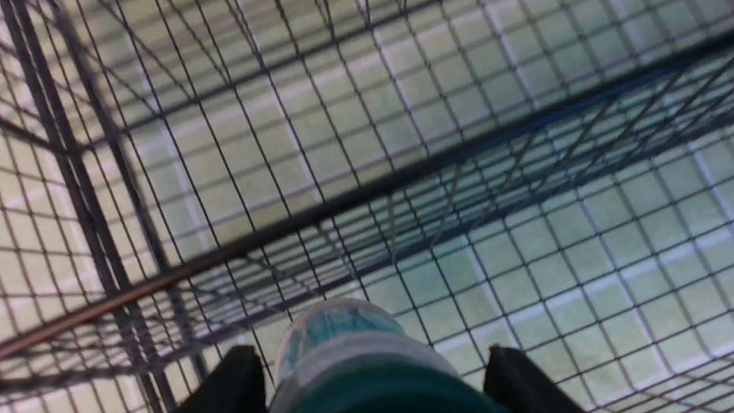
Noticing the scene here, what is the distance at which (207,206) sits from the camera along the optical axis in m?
0.266

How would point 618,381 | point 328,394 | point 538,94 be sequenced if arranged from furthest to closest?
point 538,94 > point 618,381 > point 328,394

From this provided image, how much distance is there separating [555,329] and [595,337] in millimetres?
15

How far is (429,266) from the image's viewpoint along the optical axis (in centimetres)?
26.1

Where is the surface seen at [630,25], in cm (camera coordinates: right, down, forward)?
(11.1, -7.6, 28.3)

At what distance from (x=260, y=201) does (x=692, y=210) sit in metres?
0.175

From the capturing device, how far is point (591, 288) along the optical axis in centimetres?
25.8

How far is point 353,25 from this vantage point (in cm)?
28.4

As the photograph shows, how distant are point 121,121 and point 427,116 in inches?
4.97

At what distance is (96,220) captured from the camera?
26.6cm

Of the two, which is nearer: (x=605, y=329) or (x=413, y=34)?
(x=605, y=329)

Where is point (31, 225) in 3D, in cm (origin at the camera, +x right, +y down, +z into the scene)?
(-13.5, 0.8, 26.5)

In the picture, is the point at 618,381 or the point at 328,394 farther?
the point at 618,381

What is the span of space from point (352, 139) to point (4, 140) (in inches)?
5.62

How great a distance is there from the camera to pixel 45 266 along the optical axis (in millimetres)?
261

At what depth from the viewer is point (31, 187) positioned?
268 mm

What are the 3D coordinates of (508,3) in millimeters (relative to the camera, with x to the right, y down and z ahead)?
(61, -87, 288)

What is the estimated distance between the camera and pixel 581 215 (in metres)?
0.265

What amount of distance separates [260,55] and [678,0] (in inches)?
6.99

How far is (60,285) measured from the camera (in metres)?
0.260

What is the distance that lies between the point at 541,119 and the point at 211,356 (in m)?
0.182

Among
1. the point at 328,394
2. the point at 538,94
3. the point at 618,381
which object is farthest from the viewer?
the point at 538,94
